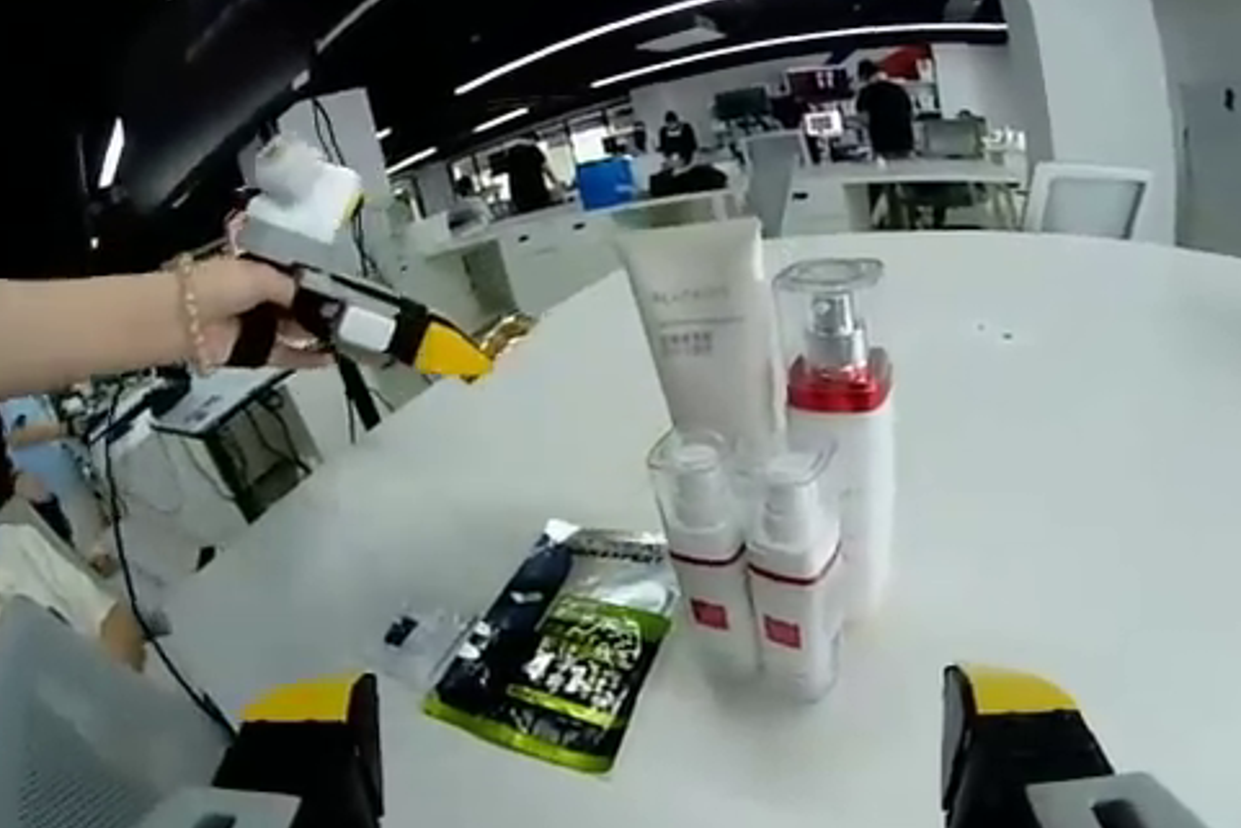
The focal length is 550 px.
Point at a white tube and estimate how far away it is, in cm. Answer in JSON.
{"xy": [695, 274], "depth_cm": 20.5}
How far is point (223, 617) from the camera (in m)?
0.35
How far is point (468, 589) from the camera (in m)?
0.33
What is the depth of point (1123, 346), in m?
0.41
